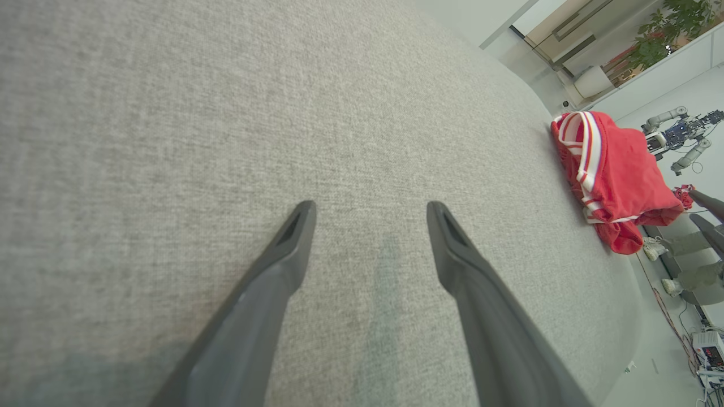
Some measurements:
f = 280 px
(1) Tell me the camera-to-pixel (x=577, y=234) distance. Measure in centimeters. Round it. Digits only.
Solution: 25
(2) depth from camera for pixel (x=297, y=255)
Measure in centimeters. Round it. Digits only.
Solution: 8
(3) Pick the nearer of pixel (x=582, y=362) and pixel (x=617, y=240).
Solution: pixel (x=582, y=362)
